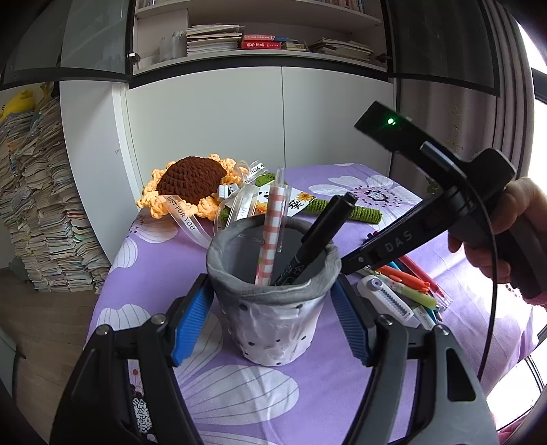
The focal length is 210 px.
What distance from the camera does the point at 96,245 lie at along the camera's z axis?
658 mm

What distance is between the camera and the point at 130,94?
447 millimetres

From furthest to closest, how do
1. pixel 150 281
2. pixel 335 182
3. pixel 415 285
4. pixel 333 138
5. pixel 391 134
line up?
pixel 333 138 → pixel 335 182 → pixel 150 281 → pixel 415 285 → pixel 391 134

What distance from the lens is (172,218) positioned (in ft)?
1.107

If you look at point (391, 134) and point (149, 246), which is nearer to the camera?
point (391, 134)

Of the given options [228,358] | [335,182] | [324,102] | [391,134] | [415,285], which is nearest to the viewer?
[391,134]

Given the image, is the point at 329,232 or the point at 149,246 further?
the point at 149,246

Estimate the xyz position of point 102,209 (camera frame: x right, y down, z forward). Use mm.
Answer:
(-597, -49, 542)

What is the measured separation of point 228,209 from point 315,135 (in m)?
0.560

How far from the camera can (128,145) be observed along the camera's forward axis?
1.718ft

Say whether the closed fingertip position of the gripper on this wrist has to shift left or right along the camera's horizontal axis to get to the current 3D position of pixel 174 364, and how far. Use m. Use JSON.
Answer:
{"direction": "left", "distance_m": 0.037}

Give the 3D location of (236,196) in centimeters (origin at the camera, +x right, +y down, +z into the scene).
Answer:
(-5.1, -3.6, 27.4)

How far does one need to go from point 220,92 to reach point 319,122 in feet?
1.173

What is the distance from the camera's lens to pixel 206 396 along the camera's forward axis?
4.38 inches

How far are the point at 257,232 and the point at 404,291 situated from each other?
0.160 metres

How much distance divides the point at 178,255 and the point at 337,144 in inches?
27.85

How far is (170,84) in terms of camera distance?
0.478 meters

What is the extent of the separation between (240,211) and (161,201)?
0.133 meters

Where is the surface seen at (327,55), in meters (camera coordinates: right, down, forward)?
(0.189, -0.607, 0.562)

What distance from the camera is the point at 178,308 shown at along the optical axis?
0.083 meters

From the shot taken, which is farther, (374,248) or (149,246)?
(149,246)

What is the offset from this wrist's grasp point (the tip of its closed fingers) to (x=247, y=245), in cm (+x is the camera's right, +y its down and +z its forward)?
(-1.8, -2.0, 0.6)

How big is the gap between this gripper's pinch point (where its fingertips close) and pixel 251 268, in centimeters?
2.0

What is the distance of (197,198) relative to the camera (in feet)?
1.020

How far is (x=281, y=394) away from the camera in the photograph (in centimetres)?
11.6

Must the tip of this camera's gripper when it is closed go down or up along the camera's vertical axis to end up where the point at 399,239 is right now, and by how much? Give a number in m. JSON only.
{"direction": "up", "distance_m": 0.025}

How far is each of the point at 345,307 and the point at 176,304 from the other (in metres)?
0.081
